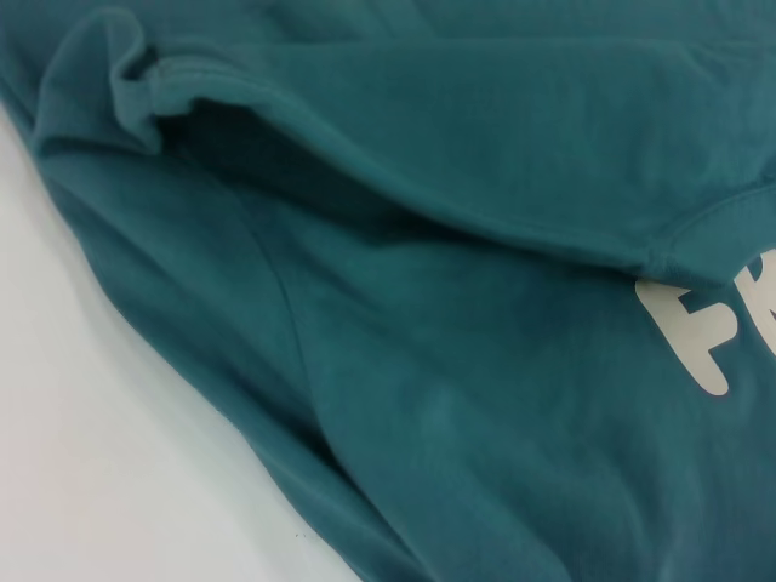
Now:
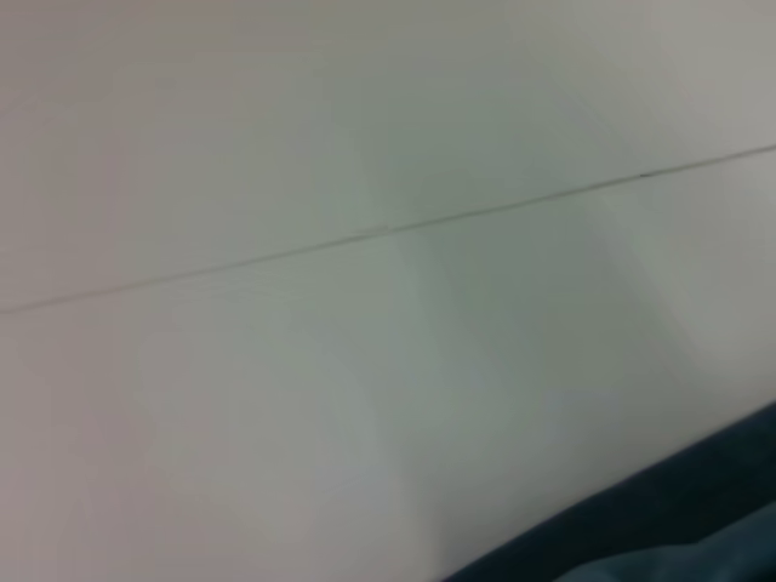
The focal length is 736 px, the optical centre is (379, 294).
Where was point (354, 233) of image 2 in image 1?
out of view
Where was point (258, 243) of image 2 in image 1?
out of view
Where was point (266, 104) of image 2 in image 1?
out of view
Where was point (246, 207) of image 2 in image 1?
out of view
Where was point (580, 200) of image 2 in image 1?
out of view
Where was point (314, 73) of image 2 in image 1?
out of view
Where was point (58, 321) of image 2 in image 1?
out of view
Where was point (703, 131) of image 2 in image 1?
out of view
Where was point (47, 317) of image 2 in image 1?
out of view
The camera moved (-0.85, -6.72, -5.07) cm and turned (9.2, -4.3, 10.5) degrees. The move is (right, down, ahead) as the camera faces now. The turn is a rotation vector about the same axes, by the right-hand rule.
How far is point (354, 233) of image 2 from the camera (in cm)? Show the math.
In image 1: out of view, so can't triangulate
Estimated depth ≈ 35.9 cm
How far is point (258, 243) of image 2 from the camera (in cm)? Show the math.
In image 1: out of view, so can't triangulate
Estimated depth ≈ 34.8 cm
